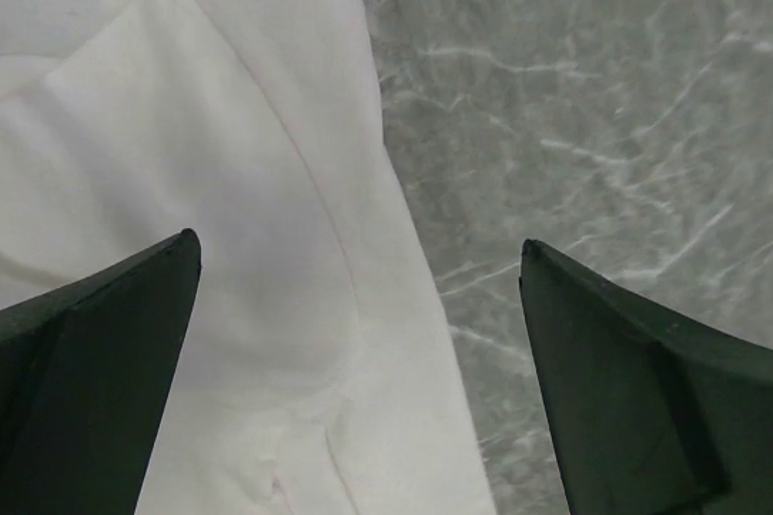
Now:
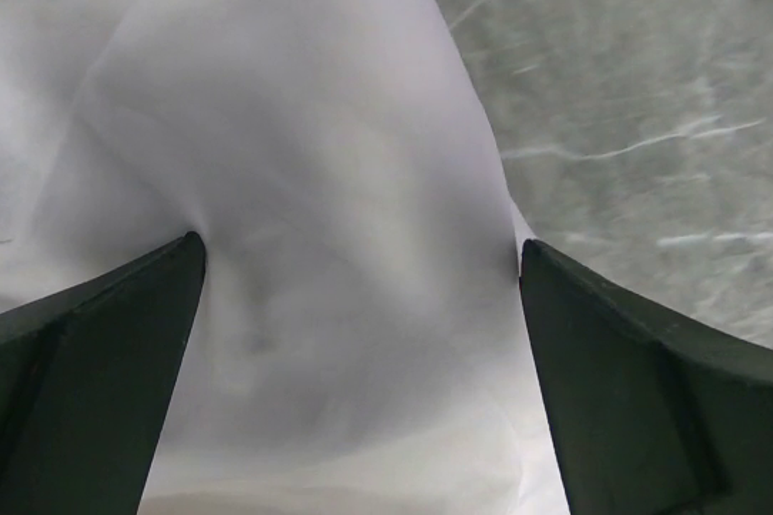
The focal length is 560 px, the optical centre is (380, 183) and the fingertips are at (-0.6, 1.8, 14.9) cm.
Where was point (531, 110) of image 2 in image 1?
[479, 26]
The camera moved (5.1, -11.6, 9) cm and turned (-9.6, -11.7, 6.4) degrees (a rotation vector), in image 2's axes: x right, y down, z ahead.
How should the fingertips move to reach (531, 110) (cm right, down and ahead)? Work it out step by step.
Match in image 1: (479, 26)
Lens distortion: small
Without the rotation = (479, 26) rotated by (9.6, 11.7, -6.4) degrees = (588, -113)
Parallax in y = -113 - 110 = -223 px
Pixels from centre = -113 - 183 = -296 px
Depth = (focal length * move down - pixels from centre * move ahead) / parallax = (560 * (-11.6) - (-296) * 9) / (-223) = (-6496 - (-2664)) / (-223) = -3832 / (-223) = 17.2 cm
Right of the camera = (x - centre x) * depth / focal length = (531 - 380) * 17.2 / 560 = 4.6 cm
Down from the camera = (y - centre y) * depth / focal length = (110 - 183) * 17.2 / 560 = -2.2 cm
From the fingertips = (right, down, depth) - fingertips = (4.6, -2.2, 17.2) - (-0.6, 1.8, 14.9) = (5.2, -4.0, 2.3) cm
Between the fingers? no
